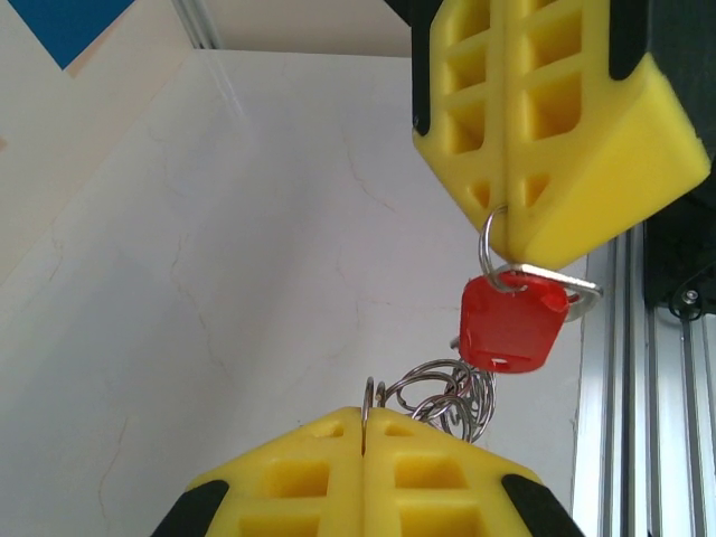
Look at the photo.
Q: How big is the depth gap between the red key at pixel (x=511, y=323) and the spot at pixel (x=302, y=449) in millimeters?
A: 21 mm more distance.
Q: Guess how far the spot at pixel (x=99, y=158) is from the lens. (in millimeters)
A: Estimated at 681 mm.
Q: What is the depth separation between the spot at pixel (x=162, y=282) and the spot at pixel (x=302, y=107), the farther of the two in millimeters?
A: 142 mm behind.
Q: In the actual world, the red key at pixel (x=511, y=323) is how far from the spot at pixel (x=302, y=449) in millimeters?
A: About 51 mm apart.
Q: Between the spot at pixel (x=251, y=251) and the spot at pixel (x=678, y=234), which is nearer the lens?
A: Looks like the spot at pixel (x=678, y=234).
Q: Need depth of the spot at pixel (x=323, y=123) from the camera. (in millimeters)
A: Looks like 654 mm.
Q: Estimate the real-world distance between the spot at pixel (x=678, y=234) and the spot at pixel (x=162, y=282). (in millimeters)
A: About 572 mm.
